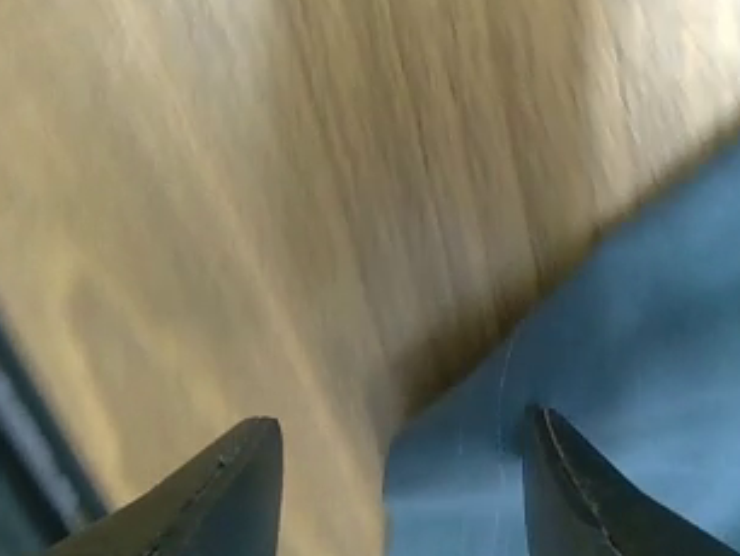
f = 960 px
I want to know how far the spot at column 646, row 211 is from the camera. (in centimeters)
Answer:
About 13.8 cm.
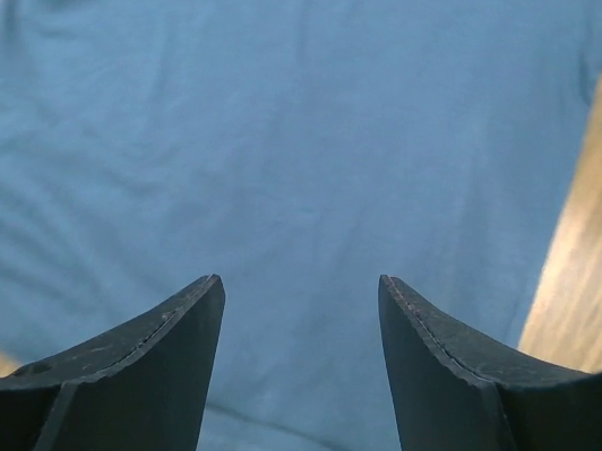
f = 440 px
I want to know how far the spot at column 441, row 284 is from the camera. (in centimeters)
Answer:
About 28.8 cm.
